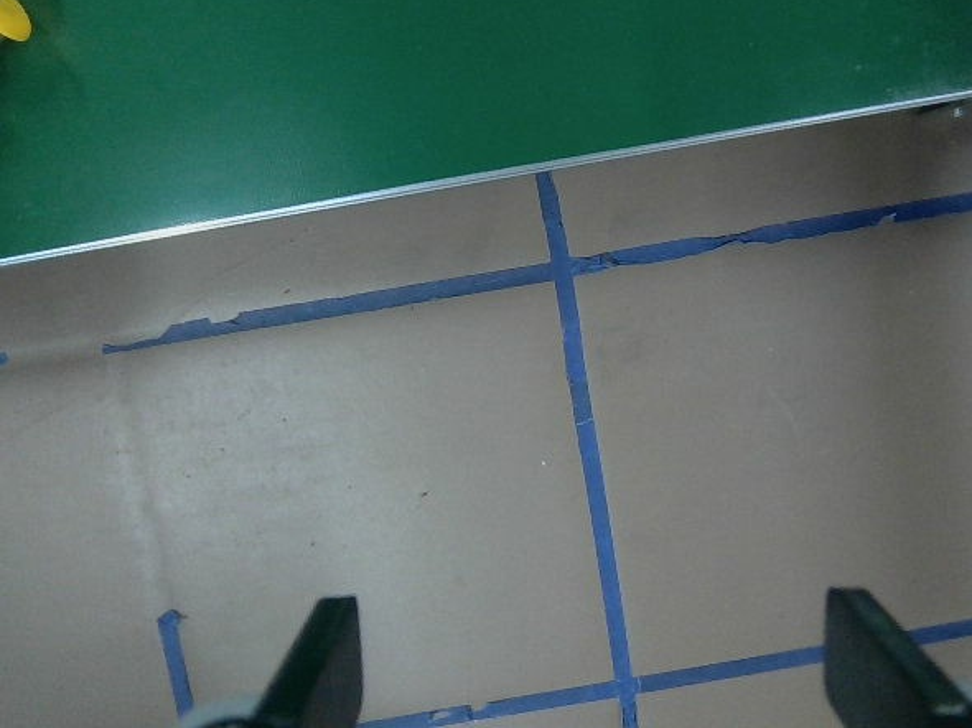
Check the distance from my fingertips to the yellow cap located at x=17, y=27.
34.1 centimeters
